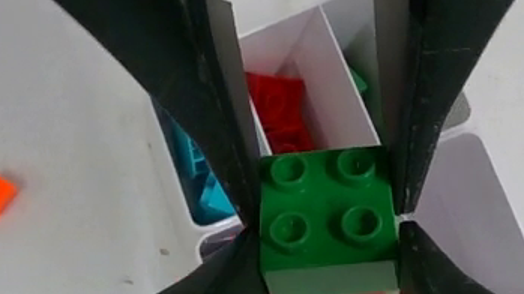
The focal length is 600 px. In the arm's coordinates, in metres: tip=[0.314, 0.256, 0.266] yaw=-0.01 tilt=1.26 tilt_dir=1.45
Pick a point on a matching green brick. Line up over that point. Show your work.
Matching green brick: at (326, 225)
Spot straight below the gripper: (332, 236)
Gap right in the picture ≈ -0.005 m
Gap up in the picture ≈ 0.000 m
Picture right, in the arm's axes = (cos(yaw), sin(yaw)) = (cos(-0.01), sin(-0.01)) = (1.000, -0.010)
Picture up, in the arm's axes = (-sin(yaw), cos(yaw)) = (0.010, 1.000)
Move = gap right · picture right + gap up · picture up = -0.005 · (1.000, -0.010) + 0.000 · (0.010, 1.000) = (-0.005, 0.000) m
New position = tip + move = (0.314, 0.256) + (-0.005, 0.000) = (0.309, 0.256) m
Length of the move = √((-0.005)² + 0.000²) = 0.005 m
Already lined up (within 0.02 m)? 0.005 < 0.02, so yes
